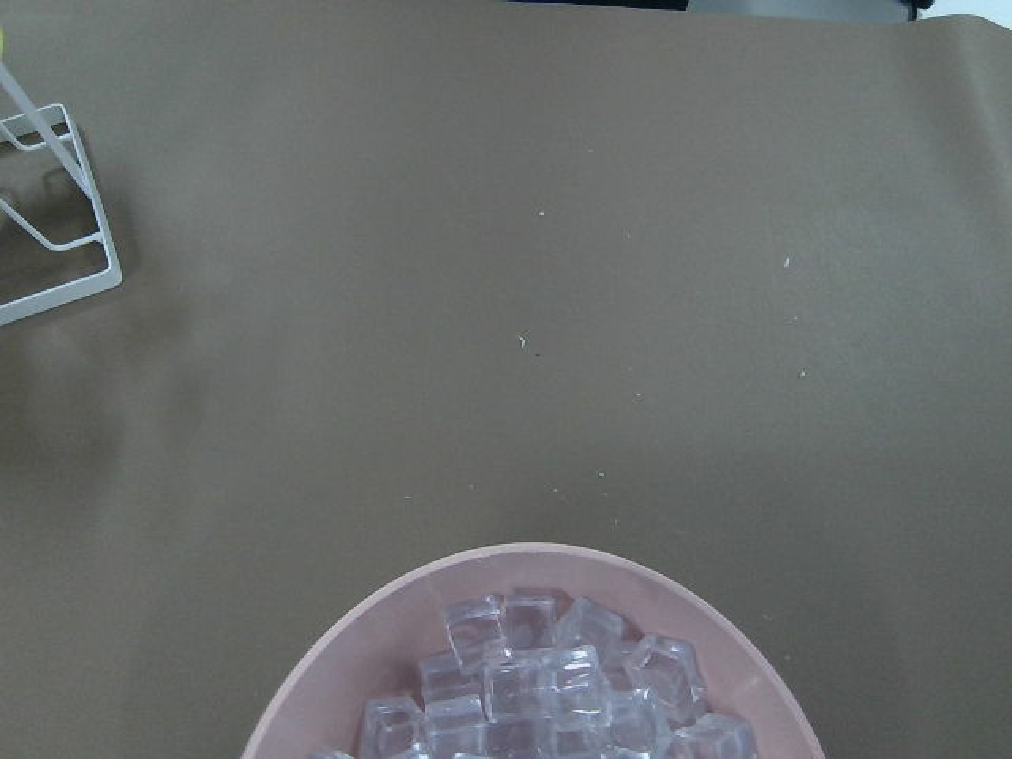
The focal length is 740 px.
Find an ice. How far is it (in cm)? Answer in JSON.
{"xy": [472, 620], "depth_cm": 29.7}
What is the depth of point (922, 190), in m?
0.458
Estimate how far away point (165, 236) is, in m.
0.423
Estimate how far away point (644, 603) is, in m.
0.281
